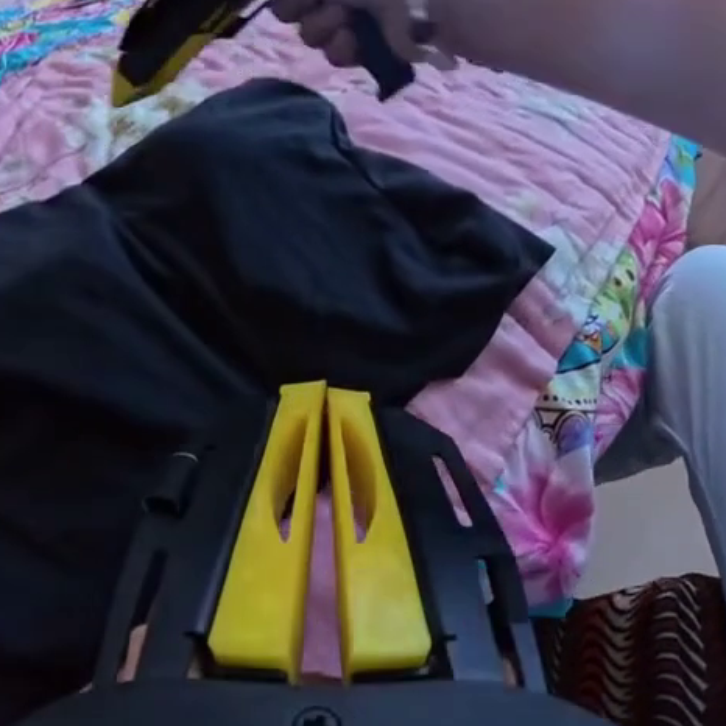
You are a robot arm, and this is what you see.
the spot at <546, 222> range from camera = 11.5 inches.
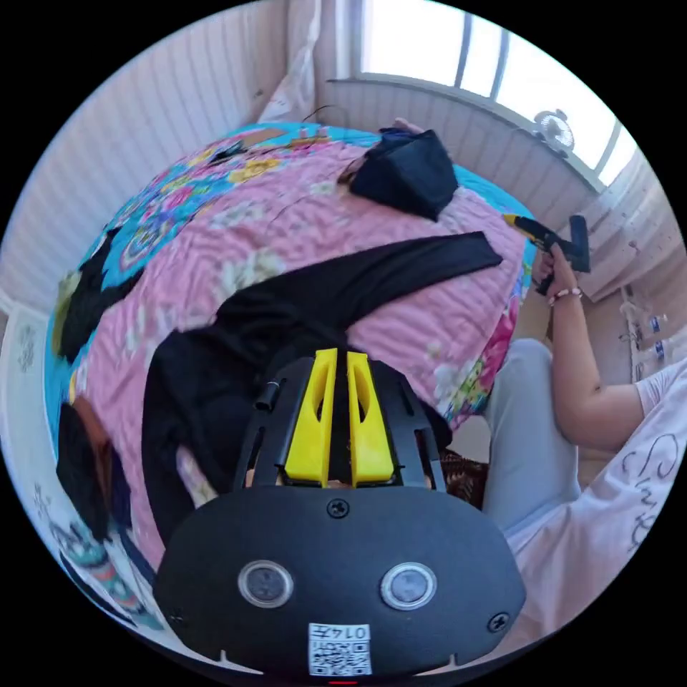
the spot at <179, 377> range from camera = 10.4 inches.
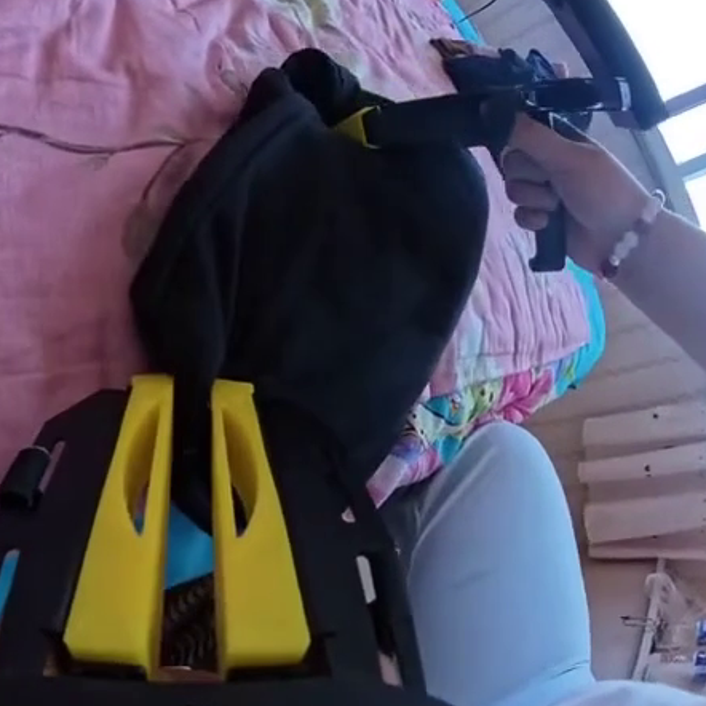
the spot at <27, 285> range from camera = 4.6 inches.
